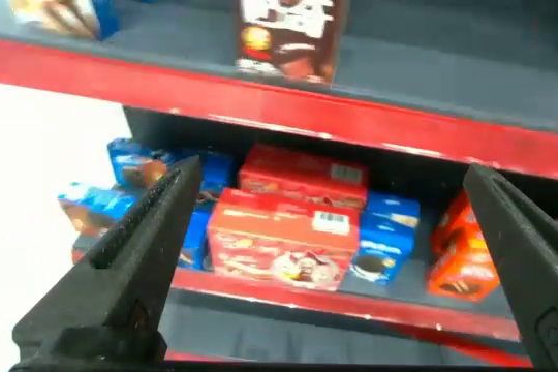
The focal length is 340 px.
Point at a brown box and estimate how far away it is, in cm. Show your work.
Pixel: (289, 29)
Edge pixels: (238, 39), (338, 41)
Apparent size = √((338 − 238)² + (41 − 39)²) = 100 px
Real size ≈ 8.8 cm
Distance from the camera = focal length × real size ÷ apparent size = 340 × 8.8 ÷ 100 = 29.9 cm
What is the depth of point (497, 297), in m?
0.681
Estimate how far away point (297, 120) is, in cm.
33.1
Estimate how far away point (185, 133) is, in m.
0.770
